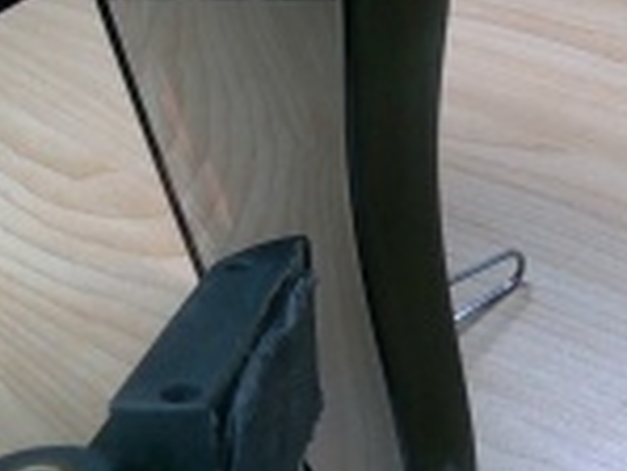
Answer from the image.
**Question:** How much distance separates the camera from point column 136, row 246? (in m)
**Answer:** It's about 0.35 m away.

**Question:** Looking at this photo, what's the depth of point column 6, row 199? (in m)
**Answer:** That's 0.41 m.

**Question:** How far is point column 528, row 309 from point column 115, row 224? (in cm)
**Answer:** Best guess: 17 cm.

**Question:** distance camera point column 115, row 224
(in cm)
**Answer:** I'd say 36 cm.

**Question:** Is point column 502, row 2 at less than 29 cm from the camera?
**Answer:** No

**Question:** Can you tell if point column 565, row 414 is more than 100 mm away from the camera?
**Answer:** Yes

